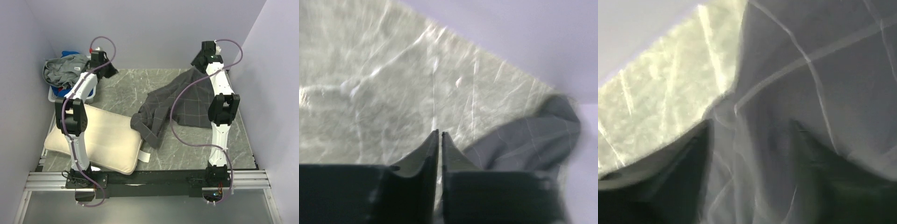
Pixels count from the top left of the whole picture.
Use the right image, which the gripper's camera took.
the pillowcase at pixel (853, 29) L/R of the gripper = right
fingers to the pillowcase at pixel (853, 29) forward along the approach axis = 120 mm
